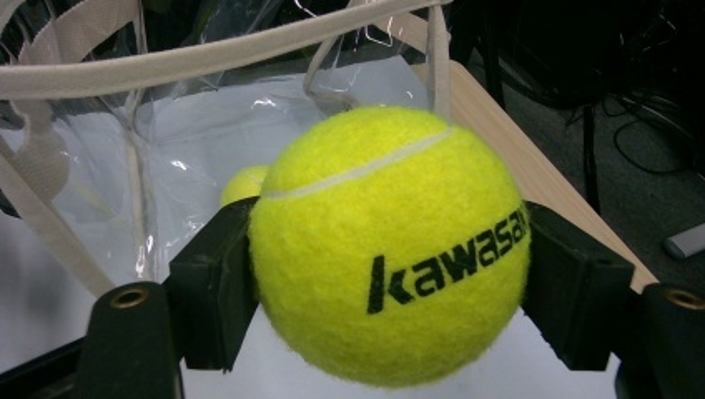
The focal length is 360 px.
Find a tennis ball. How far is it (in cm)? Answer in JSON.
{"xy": [389, 235], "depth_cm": 6.7}
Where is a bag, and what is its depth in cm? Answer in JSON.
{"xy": [135, 125], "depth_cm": 35.1}
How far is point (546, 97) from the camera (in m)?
1.479
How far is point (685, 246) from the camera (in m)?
1.091
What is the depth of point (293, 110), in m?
0.413
